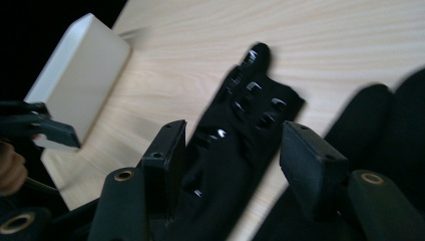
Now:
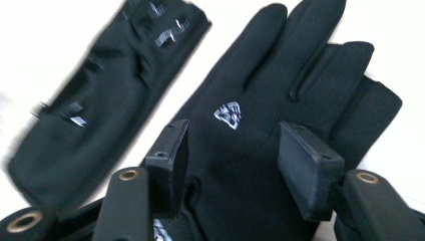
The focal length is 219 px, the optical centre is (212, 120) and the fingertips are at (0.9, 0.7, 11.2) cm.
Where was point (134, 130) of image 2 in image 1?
[243, 204]
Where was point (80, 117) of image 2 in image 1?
[198, 190]
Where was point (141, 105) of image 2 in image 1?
[247, 181]
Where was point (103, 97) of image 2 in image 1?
[214, 171]
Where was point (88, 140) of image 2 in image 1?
[206, 211]
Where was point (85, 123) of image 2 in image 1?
[201, 193]
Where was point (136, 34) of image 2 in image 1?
[237, 116]
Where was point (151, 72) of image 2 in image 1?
[254, 151]
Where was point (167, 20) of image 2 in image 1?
[264, 103]
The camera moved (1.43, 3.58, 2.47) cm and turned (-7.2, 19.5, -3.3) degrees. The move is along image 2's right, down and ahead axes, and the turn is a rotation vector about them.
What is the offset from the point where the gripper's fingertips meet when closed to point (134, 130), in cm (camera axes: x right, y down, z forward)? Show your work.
In image 1: (243, 204)
Lens distortion: small
Corrected for the turn = (243, 204) rotated by (7.2, -19.5, 3.3) degrees = (164, 174)
Disparity in y = 174 − 130 = 44 px
Pixels from centre = 174 − 120 = 54 px
Depth = (focal length × move down − pixels from centre × move ahead) / disparity = (219 × 3.58 − 54 × 2.47) / 44 = (784.02 − 133.38) / 44 = 650.64 / 44 = 14.8 cm
Right of the camera = (x − centre x) × depth / focal length = (134 − 212) × 14.8 / 219 = -5.3 cm
Down from the camera = (y − centre y) × depth / focal length = (130 − 120) × 14.8 / 219 = 0.7 cm
From the fingertips = (right, down, depth) − fingertips = (-5.3, 0.7, 14.8) − (0.9, 0.7, 11.2) = (-6.2, 0.0, 3.6) cm
Between the fingers? no
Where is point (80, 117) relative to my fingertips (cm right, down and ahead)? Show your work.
In image 1: (198, 190)
Lens distortion: small
Corrected for the turn = (198, 190) rotated by (7.2, -19.5, 3.3) degrees = (117, 162)
Disparity in y = 162 − 117 = 45 px
Pixels from centre = 162 − 120 = 42 px
Depth = (focal length × move down − pixels from centre × move ahead) / disparity = (219 × 3.58 − 42 × 2.47) / 45 = (784.02 − 103.74) / 45 = 680.28 / 45 = 15.1 cm
Right of the camera = (x − centre x) × depth / focal length = (80 − 212) × 15.1 / 219 = -9.1 cm
Down from the camera = (y − centre y) × depth / focal length = (117 − 120) × 15.1 / 219 = -0.2 cm
From the fingertips = (right, down, depth) − fingertips = (-9.1, -0.2, 15.1) − (0.9, 0.7, 11.2) = (-10.0, -0.9, 3.9) cm
Between the fingers? no
